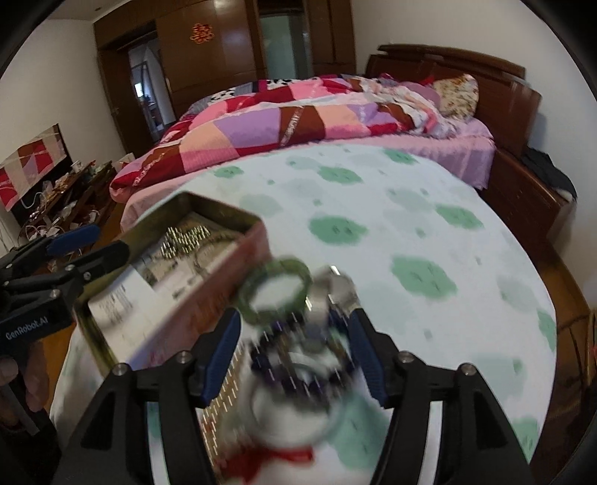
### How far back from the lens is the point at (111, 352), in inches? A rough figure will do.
6 inches.

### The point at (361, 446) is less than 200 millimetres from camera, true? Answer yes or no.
Yes.

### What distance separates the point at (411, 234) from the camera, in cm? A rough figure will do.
23 centimetres.

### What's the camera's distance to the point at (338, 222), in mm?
259 millimetres.

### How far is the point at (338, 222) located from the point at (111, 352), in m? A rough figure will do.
0.28 metres.

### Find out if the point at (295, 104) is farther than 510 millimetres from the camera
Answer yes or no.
Yes.

